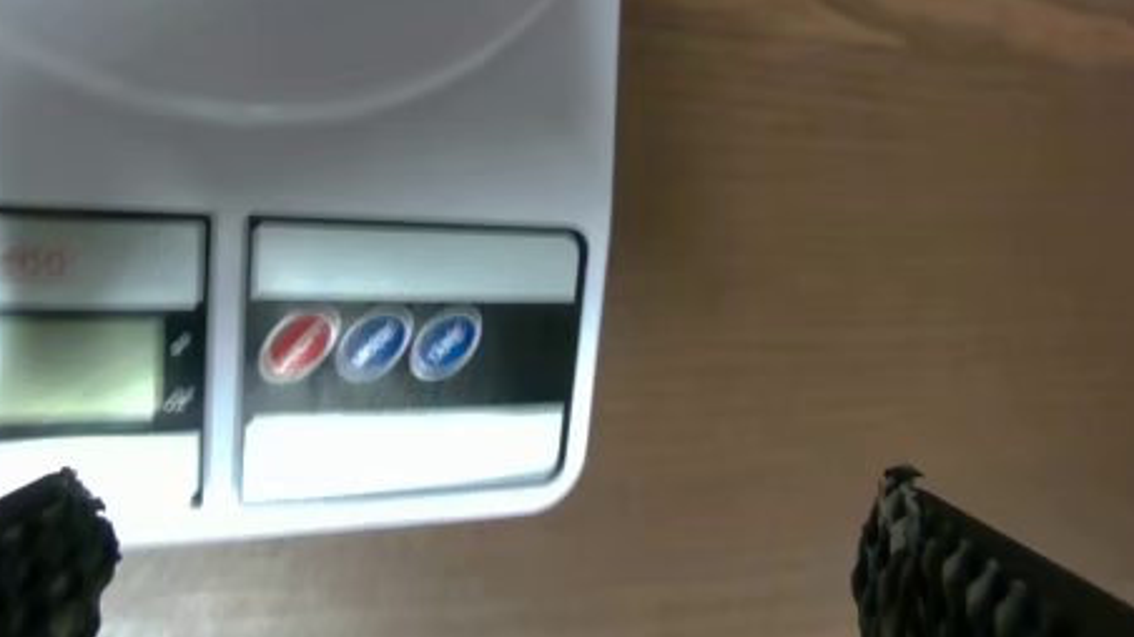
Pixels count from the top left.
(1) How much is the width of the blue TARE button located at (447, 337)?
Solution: 0.5 inches
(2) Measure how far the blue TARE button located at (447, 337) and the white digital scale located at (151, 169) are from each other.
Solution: 2.5 inches
